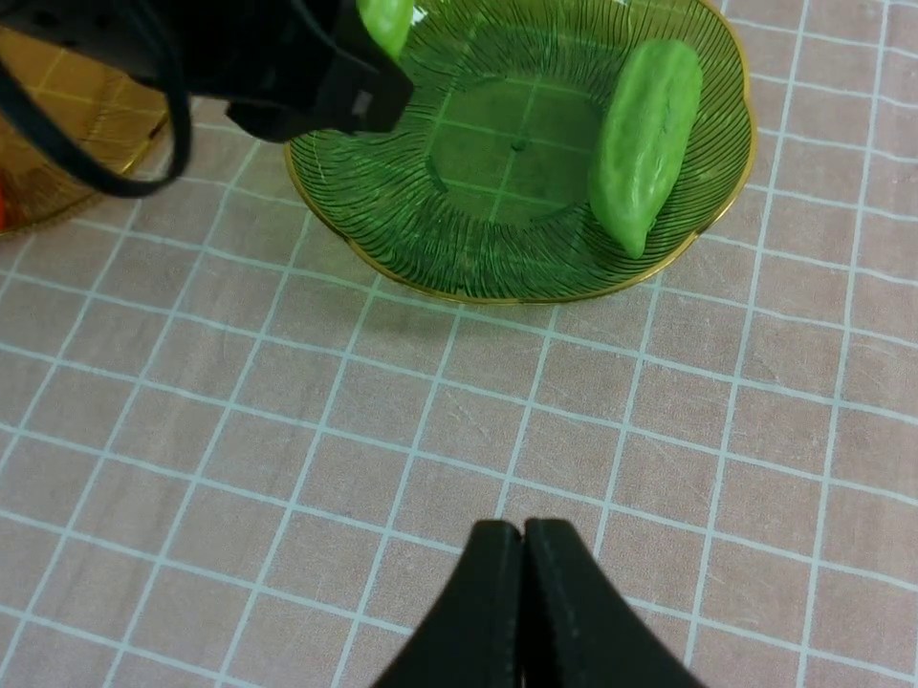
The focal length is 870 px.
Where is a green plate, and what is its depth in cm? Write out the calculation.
Location: (450, 197)
Edge pixels: (288, 151), (754, 151)
Span in pixels = 754 − 288 = 466 px
Actual span ≈ 24.4 cm
Depth = focal length × actual span ÷ span in pixels = 870 × 24.4 ÷ 466 = 45.6 cm
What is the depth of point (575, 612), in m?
0.089
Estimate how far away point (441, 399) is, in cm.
43.1
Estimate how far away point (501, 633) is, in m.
0.086
